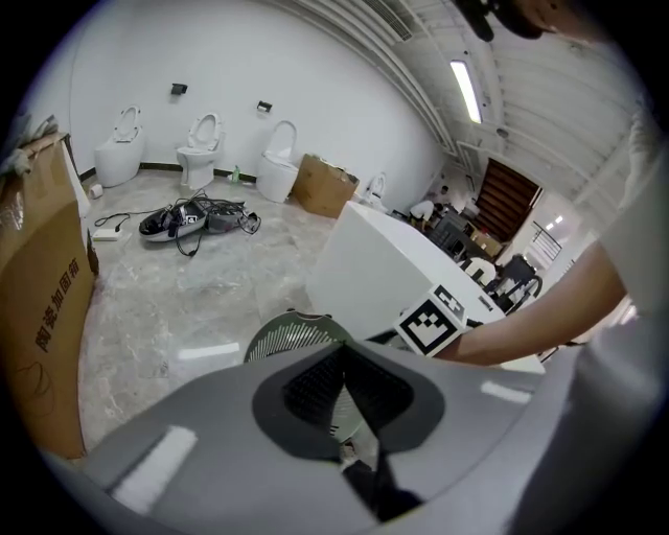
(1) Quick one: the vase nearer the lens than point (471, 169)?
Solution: not in this picture
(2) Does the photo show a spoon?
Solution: nope
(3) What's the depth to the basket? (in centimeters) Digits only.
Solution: 45
